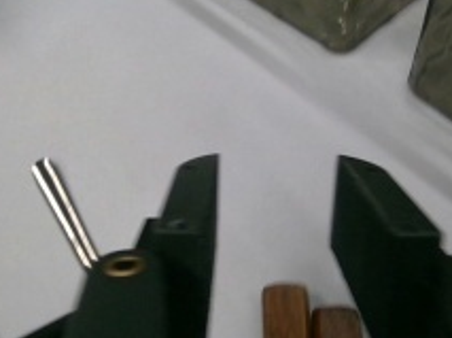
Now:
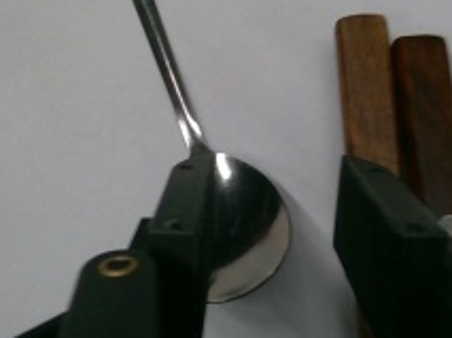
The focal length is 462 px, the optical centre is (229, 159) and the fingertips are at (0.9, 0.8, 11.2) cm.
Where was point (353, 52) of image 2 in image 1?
[275, 325]
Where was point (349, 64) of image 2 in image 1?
out of view
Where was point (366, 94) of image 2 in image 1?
out of view
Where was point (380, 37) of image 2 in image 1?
[300, 309]
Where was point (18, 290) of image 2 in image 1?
out of view
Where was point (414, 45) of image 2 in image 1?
[330, 319]
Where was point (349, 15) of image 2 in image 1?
[272, 285]
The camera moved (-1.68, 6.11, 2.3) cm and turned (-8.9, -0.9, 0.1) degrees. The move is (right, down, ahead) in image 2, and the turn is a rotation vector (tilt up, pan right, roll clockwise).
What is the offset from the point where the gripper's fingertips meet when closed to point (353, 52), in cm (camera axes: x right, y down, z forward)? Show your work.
Match in image 1: (275, 325)
Lens distortion: small
Without the rotation = (275, 325) rotated by (8.9, 0.9, -0.1) degrees = (280, 248)
Parallax in y = 248 - 52 = 196 px
Pixels from centre = 248 - 159 = 89 px
Depth = (focal length * move down - pixels from centre * move ahead) / parallax = (462 * 6.11 - 89 * 2.3) / 196 = (2822.82 - 204.7) / 196 = 2618.12 / 196 = 13.4 cm
Right of the camera = (x - centre x) * depth / focal length = (353 - 229) * 13.4 / 462 = 3.6 cm
Down from the camera = (y - centre y) * depth / focal length = (52 - 159) * 13.4 / 462 = -3.1 cm
Offset = (right, down, depth) - fingertips = (3.6, -3.1, 13.4) - (0.9, 0.8, 11.2) = (2.7, -3.9, 2.2) cm
Between the fingers? no
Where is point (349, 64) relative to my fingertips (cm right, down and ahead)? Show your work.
Match in image 1: out of view, so can't triangulate
Depth by eye: about 13.7 cm
Right of the camera = (x - centre x) * depth / focal length = (349 - 229) * 13.7 / 462 = 3.6 cm
Down from the camera = (y - centre y) * depth / focal length = (64 - 159) * 13.7 / 462 = -2.8 cm
Offset = (right, down, depth) - fingertips = (3.6, -2.8, 13.7) - (0.9, 0.8, 11.2) = (2.7, -3.6, 2.5) cm
Between the fingers? no
